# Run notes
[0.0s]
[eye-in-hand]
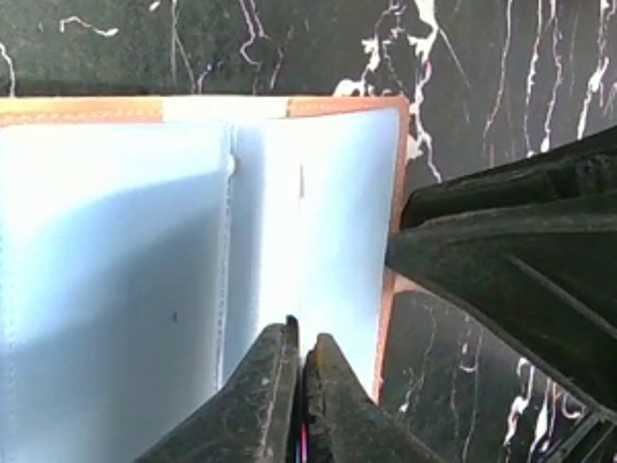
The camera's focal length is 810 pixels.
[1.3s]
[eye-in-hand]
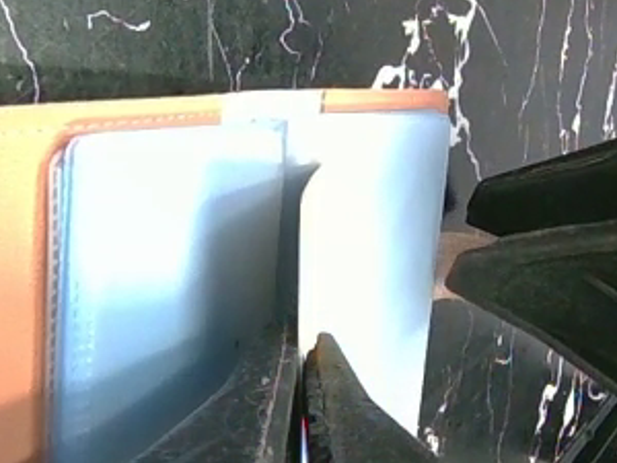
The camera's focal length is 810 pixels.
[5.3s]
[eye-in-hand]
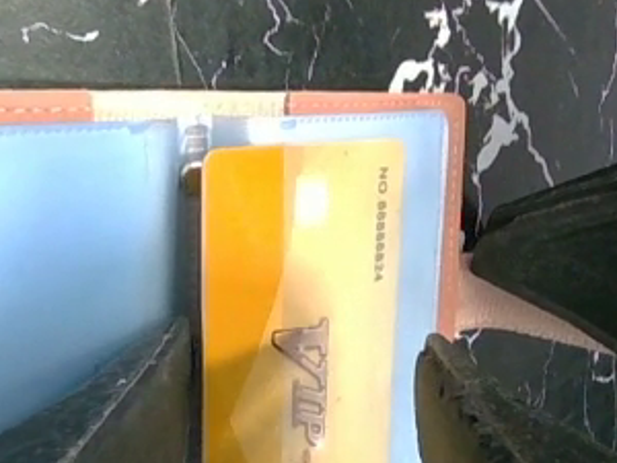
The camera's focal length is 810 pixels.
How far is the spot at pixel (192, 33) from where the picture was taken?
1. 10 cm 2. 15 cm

2

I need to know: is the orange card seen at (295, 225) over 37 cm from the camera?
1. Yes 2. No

2

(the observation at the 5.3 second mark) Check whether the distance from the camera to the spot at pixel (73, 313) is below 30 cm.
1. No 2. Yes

2

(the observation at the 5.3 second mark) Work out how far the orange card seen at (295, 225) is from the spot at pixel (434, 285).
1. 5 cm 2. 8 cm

1

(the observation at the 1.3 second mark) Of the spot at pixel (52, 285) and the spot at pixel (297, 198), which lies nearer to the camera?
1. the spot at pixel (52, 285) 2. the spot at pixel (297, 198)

1

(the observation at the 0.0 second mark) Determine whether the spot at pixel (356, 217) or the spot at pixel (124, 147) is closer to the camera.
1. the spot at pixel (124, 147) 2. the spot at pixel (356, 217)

1

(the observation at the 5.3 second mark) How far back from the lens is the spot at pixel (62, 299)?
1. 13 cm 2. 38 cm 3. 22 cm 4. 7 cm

1

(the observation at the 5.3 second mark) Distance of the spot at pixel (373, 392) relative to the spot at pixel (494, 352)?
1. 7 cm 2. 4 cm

1

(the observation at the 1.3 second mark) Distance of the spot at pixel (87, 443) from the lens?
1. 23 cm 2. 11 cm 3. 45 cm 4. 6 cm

2

